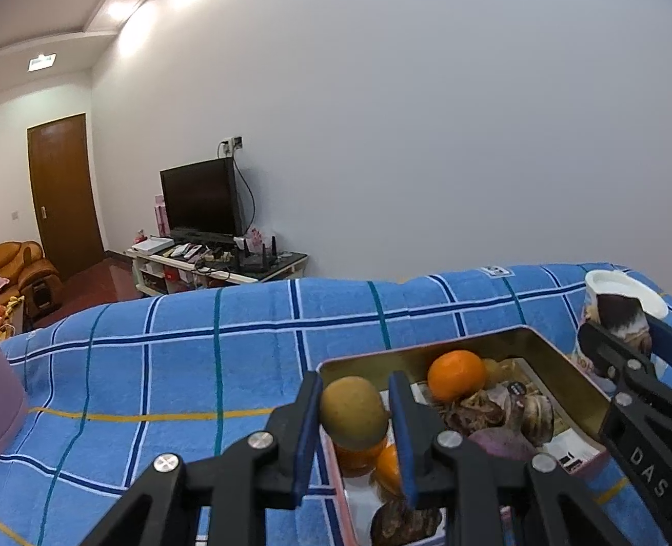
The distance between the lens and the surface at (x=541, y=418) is 16 centimetres.
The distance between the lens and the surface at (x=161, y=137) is 203 centimetres.
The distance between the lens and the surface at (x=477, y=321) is 29 centimetres.
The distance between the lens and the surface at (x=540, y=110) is 85 centimetres.
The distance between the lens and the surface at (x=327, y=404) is 10 centimetres.
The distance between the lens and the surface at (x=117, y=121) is 240 centimetres.
